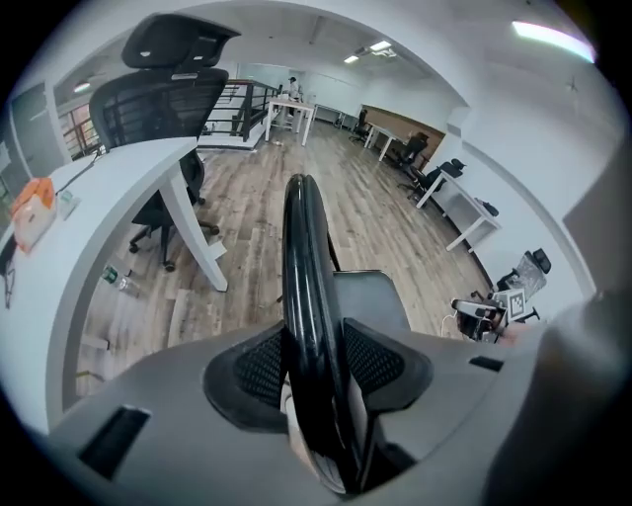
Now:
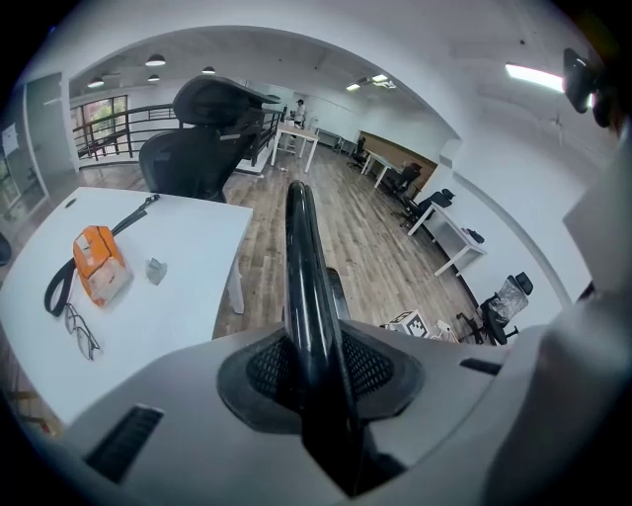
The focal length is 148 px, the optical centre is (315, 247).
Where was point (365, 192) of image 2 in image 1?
[369, 164]
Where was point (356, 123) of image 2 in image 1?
[358, 96]
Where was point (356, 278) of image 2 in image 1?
[359, 250]
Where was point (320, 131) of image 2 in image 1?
[319, 107]
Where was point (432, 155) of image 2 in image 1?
[439, 124]
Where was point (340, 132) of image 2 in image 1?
[340, 107]
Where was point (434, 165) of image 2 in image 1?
[442, 135]
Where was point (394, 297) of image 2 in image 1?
[403, 272]
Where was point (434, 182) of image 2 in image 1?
[443, 152]
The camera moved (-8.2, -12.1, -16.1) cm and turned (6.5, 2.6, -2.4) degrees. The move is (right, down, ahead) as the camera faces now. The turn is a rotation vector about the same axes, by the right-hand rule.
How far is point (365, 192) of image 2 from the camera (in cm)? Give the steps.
In image 1: (369, 164)
Lens distortion: too large to triangulate
Depth by eye ≈ 336.9 cm
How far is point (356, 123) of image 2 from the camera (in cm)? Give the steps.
In image 1: (358, 96)
Lens distortion: too large to triangulate
Depth by eye ≈ 511.3 cm
